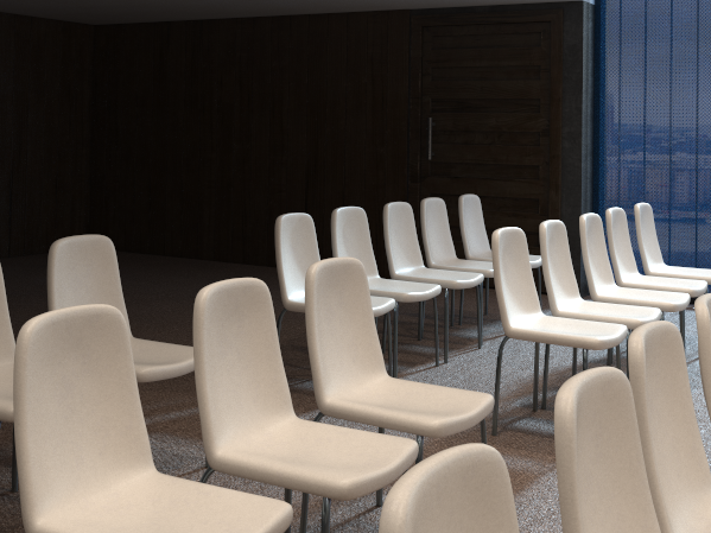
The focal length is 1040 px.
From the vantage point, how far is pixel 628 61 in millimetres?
8601

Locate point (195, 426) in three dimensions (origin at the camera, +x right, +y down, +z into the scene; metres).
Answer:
(-0.72, 0.71, 4.81)

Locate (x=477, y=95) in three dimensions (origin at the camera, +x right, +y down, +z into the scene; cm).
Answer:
(107, -149, 906)

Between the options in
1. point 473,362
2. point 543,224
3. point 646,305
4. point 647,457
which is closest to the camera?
point 647,457

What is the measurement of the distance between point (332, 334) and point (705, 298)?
1.24 metres

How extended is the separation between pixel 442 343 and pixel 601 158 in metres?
2.85

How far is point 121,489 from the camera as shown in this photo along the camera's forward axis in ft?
8.49

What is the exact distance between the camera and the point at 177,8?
9.47 m

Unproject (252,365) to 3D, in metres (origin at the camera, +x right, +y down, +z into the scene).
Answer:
(-0.31, 0.28, 3.14)

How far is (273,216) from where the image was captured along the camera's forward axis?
10176 mm

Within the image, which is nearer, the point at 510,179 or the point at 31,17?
the point at 510,179

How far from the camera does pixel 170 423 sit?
4847 millimetres

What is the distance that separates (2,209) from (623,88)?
19.8ft

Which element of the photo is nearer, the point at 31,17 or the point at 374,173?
the point at 374,173

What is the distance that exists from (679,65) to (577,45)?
0.82 m

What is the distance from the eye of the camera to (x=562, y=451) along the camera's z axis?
72.1 inches

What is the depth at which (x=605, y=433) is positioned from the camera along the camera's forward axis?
207cm

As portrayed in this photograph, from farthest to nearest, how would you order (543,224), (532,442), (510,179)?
1. (510,179)
2. (543,224)
3. (532,442)

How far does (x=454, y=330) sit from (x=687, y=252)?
2.45 meters

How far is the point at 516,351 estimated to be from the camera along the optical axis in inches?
261

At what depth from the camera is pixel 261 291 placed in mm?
3155

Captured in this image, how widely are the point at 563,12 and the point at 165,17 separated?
4.02 meters

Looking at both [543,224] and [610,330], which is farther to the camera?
[543,224]
